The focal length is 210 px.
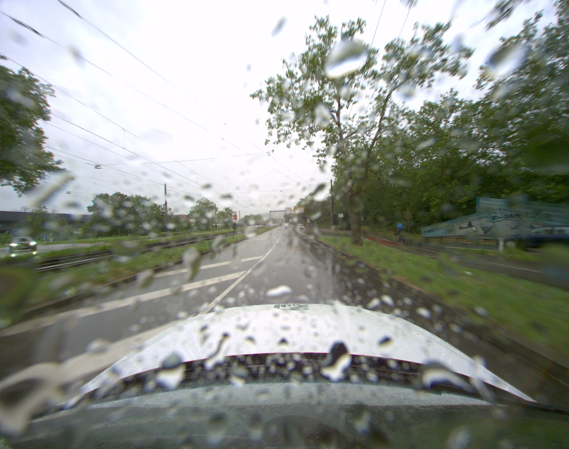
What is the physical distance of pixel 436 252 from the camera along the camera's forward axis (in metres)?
11.5

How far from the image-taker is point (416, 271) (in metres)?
5.65

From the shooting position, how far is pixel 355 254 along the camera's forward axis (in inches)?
349

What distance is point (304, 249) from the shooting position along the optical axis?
7393 centimetres

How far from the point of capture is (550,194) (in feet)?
44.8

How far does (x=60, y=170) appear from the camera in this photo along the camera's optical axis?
65.9ft

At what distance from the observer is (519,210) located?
16.2 meters

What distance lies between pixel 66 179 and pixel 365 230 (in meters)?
40.3

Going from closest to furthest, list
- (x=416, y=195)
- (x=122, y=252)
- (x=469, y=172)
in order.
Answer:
(x=122, y=252), (x=469, y=172), (x=416, y=195)

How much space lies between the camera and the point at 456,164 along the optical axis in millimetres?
19995

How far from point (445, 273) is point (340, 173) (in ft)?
28.5

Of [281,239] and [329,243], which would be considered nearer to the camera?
[329,243]

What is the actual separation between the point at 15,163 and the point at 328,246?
27.0m

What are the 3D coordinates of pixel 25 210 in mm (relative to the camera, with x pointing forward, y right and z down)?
(79874, -98556, -4836)

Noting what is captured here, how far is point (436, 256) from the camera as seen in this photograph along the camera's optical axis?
33.1 ft

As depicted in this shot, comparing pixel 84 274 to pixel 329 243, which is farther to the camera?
pixel 329 243

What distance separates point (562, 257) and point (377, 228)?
2456 centimetres

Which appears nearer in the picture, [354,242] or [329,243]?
[354,242]

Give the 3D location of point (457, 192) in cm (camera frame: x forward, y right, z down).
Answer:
(2280, 1807, -326)

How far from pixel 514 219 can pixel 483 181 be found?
579 centimetres

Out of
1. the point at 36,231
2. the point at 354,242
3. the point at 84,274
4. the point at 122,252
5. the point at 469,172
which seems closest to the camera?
the point at 84,274

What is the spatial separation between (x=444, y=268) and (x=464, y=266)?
1184 millimetres

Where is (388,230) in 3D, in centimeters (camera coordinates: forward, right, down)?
(3019, 1422, 107)
